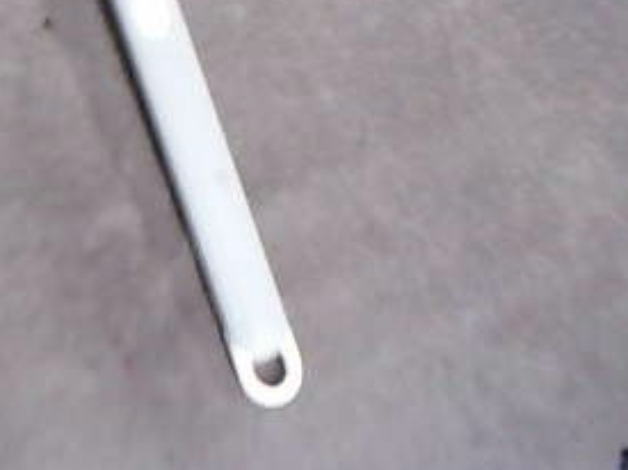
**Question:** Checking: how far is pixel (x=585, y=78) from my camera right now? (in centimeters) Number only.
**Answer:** 40.2

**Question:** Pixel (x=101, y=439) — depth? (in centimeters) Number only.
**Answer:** 28.4

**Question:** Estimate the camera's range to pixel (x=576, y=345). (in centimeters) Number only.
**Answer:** 35.8

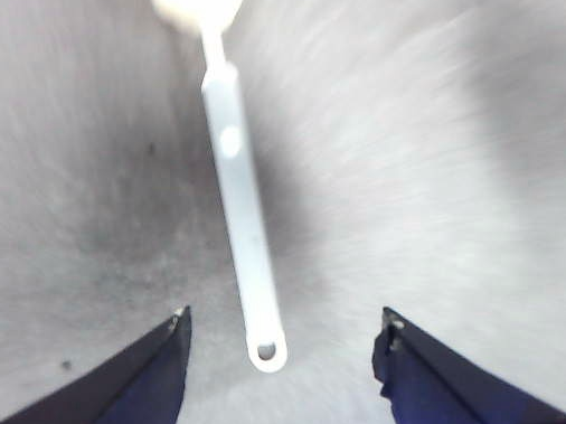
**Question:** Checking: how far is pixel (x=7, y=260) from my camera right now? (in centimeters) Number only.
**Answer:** 25.7

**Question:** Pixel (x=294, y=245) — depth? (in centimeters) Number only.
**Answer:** 29.2

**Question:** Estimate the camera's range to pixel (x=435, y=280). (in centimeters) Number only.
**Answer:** 30.6

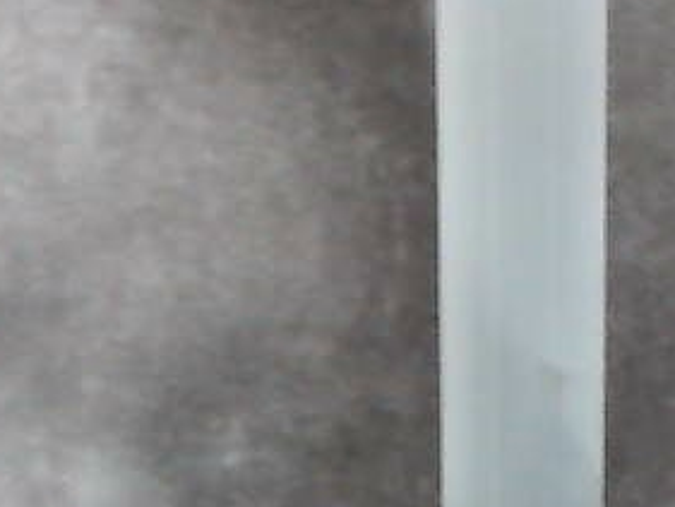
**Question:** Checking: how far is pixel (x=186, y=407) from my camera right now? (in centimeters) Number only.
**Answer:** 14.2

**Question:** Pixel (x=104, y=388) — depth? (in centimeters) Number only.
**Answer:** 14.3

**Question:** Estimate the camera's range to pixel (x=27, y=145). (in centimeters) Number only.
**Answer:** 14.9

